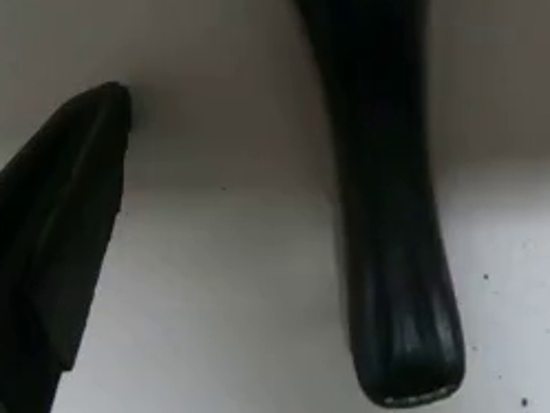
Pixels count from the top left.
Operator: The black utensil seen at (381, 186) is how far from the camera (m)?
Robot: Approx. 0.124 m
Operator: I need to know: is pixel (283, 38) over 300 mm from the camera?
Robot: No
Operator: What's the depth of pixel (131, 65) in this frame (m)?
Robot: Approx. 0.130 m
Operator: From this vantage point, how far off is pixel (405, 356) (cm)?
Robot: Approx. 12.9 cm
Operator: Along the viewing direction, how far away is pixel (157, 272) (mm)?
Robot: Approx. 146 mm
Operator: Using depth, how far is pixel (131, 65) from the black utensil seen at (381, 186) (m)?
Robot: Approx. 0.049 m
